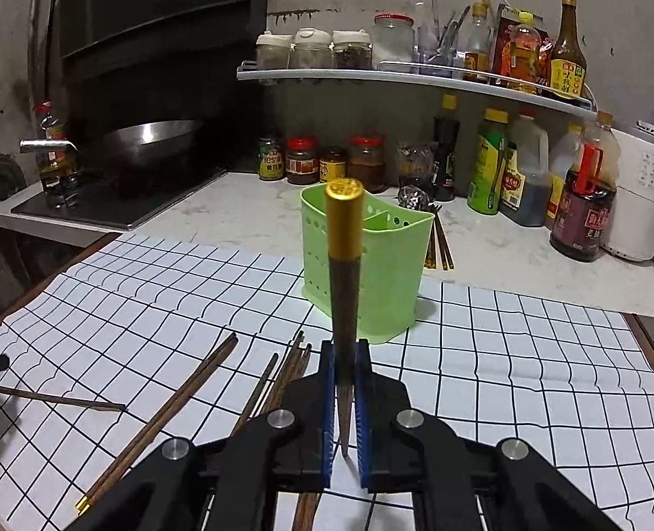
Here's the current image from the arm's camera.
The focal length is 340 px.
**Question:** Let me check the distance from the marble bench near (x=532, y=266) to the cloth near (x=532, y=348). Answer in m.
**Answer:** 0.233 m

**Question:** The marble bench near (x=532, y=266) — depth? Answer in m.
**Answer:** 0.517 m

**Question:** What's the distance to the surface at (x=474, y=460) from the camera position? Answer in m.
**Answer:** 0.067 m

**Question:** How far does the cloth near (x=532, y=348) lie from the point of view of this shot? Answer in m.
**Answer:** 0.340 m

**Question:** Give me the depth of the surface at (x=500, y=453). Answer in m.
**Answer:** 0.063 m

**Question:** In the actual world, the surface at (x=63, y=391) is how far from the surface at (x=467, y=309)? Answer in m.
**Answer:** 0.496 m

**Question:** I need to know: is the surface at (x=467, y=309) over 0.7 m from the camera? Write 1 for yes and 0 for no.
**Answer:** 0

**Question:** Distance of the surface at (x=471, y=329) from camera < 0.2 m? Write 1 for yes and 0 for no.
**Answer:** 0

